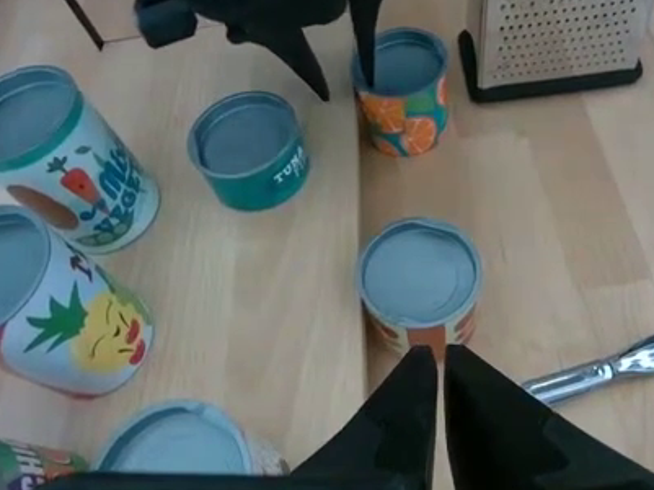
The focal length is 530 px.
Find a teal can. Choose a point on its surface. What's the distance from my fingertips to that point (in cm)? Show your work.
Where the fingertips would meet: pixel (436, 366), depth ≈ 11.0 cm
Teal can: pixel (245, 144), depth ≈ 30.4 cm
Forward = object depth - fingertip depth = 30.4 - 11.0 = 19.4 cm
Right of the fingertips ≈ -9.2 cm
Down from the fingertips ≈ -9.4 cm
Total distance = √(forward² + right² + down²) = √(19.4² + (-9.2)² + (-9.4)²) = 23.4 cm
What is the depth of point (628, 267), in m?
0.320
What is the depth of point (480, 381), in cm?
8.7
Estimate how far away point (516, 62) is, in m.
0.377
